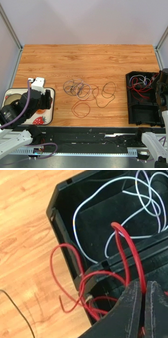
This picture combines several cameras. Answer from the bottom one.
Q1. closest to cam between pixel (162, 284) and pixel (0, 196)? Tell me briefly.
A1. Pixel (162, 284) is closest.

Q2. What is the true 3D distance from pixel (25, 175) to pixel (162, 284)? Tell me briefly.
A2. My estimate is 269 mm.

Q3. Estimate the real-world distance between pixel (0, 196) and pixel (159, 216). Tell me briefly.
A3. Just about 249 mm.

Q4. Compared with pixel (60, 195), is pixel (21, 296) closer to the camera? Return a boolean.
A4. false

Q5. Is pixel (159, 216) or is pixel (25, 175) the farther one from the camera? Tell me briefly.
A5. Pixel (25, 175) is further.

